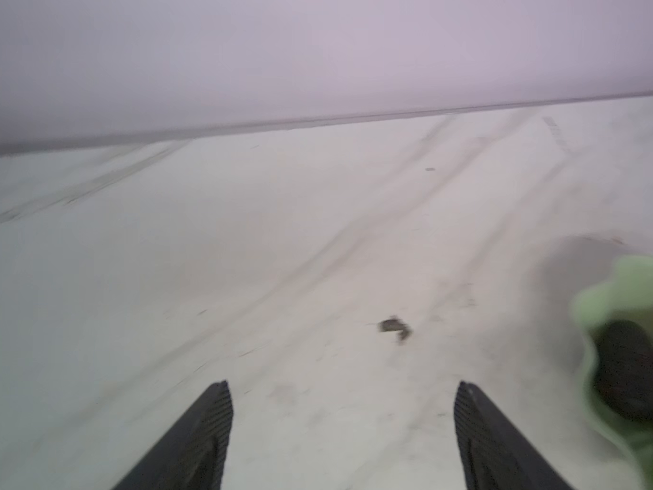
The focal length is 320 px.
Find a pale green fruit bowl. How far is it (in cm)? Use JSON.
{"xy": [628, 280], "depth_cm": 31.5}
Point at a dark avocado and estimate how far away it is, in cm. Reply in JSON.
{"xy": [628, 374], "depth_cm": 26.7}
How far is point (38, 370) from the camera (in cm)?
29.2
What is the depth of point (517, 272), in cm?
36.8
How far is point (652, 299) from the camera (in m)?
0.326
